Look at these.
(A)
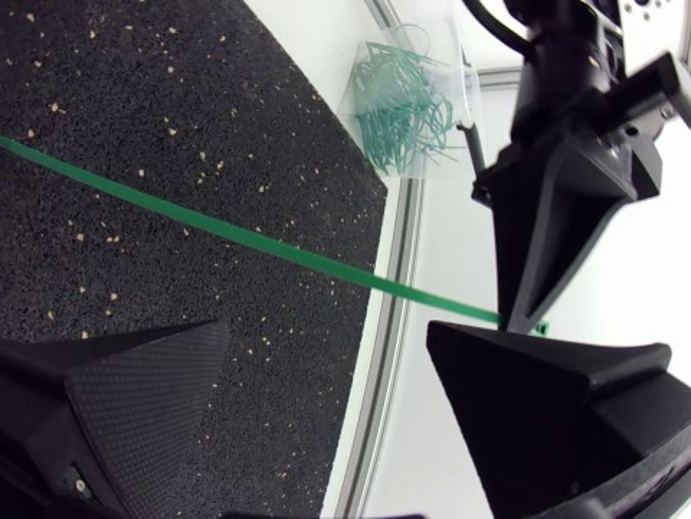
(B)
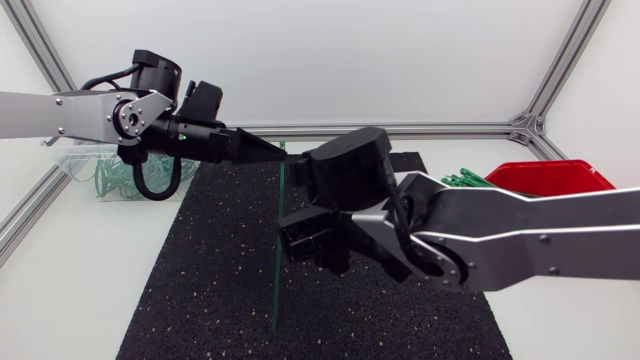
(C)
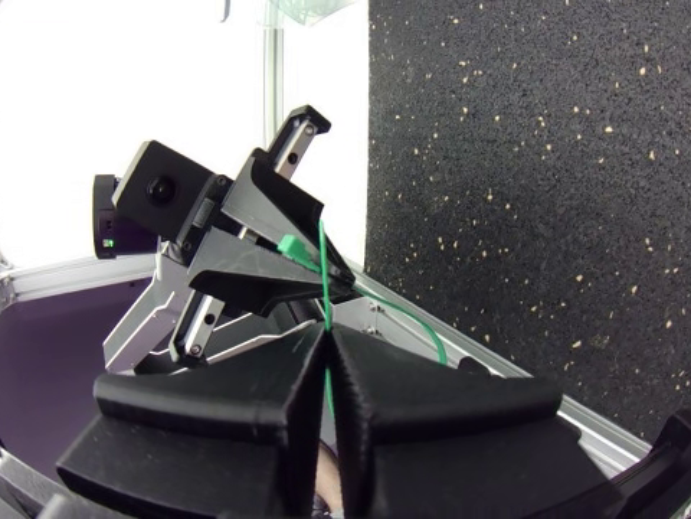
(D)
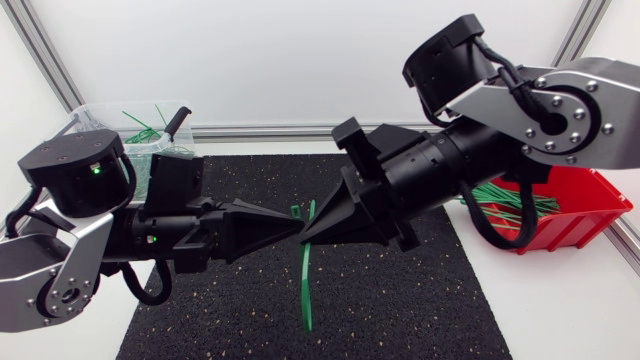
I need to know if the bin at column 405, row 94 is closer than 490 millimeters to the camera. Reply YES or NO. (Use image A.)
YES
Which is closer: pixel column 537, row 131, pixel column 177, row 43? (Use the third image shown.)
Pixel column 537, row 131 is nearer the lens.
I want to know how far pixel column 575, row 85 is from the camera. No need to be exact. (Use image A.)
The depth is 91 millimeters.
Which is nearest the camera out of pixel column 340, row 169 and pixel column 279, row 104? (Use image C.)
It's pixel column 340, row 169.
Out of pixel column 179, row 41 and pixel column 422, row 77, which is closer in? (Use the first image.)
Going with pixel column 179, row 41.
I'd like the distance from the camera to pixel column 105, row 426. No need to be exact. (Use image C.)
I'd say 31 millimeters.
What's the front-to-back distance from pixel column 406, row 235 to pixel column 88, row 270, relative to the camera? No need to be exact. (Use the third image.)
Around 157 millimeters deeper.
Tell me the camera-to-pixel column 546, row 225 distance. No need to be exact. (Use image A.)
Pixel column 546, row 225 sits about 106 millimeters away.
